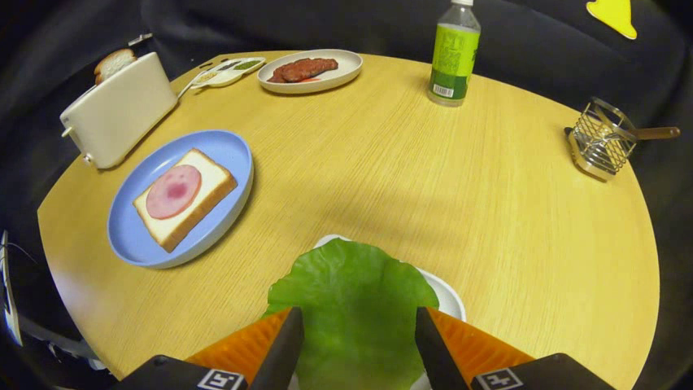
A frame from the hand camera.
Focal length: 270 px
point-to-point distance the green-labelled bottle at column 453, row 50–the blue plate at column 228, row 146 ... 324 mm
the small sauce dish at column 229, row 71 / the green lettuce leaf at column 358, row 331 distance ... 626 mm
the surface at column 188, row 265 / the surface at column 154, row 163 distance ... 177 mm
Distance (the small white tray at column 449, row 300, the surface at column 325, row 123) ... 300 mm
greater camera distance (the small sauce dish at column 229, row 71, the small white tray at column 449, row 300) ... The small sauce dish
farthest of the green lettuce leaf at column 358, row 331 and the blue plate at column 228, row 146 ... The blue plate
